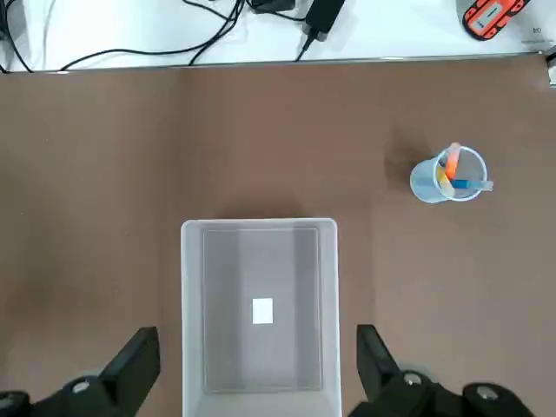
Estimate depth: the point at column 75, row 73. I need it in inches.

It's about 24.5 in away.

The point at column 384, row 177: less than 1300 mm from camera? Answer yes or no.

yes

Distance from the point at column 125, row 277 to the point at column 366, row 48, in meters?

Close to 0.623 m.

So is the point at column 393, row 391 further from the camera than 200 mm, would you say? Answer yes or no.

no

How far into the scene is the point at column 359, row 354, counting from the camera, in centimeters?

Estimated at 13.3 cm.

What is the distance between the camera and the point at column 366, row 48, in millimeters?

647 mm or so.

